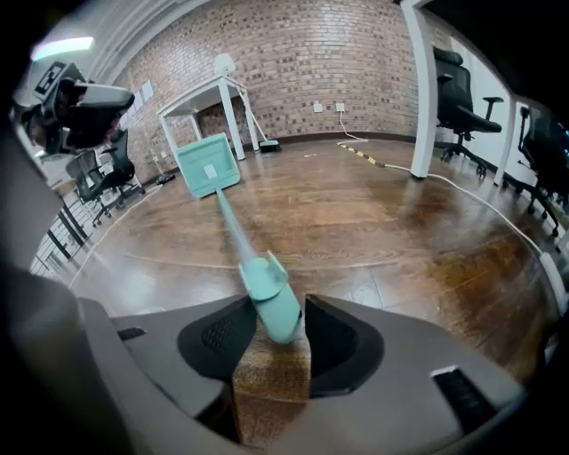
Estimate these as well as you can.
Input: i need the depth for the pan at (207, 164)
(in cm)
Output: About 52.8 cm from the camera.
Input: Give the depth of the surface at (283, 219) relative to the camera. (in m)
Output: Roughly 0.302 m from the viewpoint.
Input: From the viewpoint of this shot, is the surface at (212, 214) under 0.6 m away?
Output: yes
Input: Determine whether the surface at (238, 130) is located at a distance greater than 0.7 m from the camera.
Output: yes
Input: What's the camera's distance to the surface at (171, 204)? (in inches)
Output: The surface at (171, 204) sits about 21.6 in away.
